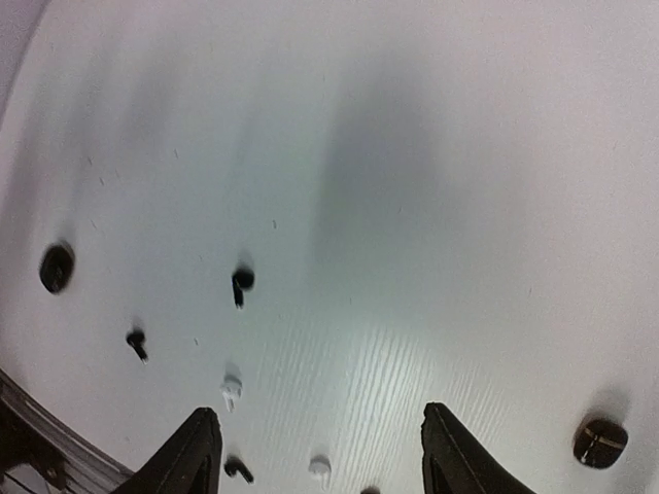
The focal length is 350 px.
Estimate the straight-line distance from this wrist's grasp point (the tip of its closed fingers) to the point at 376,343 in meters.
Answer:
0.179

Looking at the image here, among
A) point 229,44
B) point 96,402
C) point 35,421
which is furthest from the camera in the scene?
point 35,421

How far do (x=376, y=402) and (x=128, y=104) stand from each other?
38.1 cm

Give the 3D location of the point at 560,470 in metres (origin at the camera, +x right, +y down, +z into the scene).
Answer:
(0.218, 0.204, 0.228)

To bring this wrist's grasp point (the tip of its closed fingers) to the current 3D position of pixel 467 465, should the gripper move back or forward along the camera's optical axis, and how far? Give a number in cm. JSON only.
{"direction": "back", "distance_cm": 3.0}

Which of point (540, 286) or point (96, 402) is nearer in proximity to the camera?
point (540, 286)

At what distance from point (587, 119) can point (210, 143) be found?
1.099 feet

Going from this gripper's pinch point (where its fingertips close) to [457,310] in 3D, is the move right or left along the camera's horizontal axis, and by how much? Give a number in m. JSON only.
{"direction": "right", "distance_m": 0.104}

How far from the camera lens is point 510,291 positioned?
24.6cm

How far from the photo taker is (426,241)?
0.260 m

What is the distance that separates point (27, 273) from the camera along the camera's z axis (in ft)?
1.169

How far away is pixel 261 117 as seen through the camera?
0.948ft

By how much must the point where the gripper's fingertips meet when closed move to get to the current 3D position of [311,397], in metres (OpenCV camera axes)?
(-0.008, 0.072, 0.182)

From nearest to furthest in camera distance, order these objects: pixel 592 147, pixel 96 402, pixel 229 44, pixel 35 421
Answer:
pixel 592 147 < pixel 229 44 < pixel 96 402 < pixel 35 421

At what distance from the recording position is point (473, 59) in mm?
253

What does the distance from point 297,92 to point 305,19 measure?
81 mm

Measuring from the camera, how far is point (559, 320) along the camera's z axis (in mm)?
236

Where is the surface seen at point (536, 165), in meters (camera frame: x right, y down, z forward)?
(0.171, -0.066, 0.242)

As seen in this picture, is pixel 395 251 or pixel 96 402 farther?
pixel 96 402

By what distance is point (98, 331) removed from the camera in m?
0.324

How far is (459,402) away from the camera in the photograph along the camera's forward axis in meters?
0.251

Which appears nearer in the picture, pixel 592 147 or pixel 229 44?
pixel 592 147

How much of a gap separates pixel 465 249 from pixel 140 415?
0.353 metres

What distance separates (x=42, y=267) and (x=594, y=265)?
1.810ft

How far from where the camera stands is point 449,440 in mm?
74

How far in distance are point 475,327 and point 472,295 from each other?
2.5cm

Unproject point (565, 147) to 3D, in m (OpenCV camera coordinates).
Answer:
(0.200, -0.082, 0.236)
